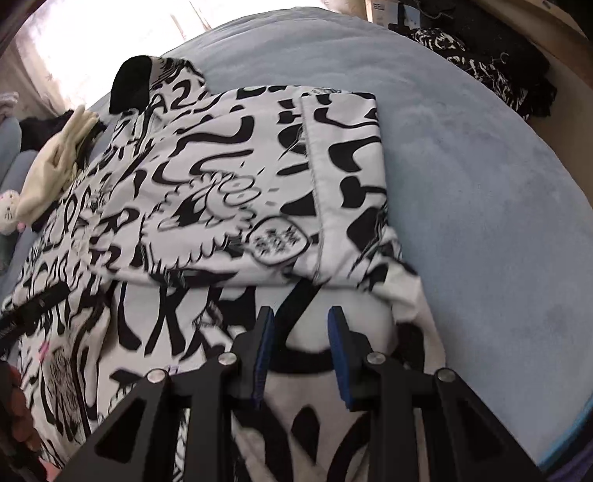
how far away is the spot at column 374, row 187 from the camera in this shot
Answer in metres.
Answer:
0.154 metres
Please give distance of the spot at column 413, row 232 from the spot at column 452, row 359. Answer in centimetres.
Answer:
9.0 centimetres
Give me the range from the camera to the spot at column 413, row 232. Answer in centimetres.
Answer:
15.3 centimetres
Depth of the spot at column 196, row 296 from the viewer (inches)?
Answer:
6.5 inches
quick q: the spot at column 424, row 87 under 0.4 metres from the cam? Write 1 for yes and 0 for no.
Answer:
1
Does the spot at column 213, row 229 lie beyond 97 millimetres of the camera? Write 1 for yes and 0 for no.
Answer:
1
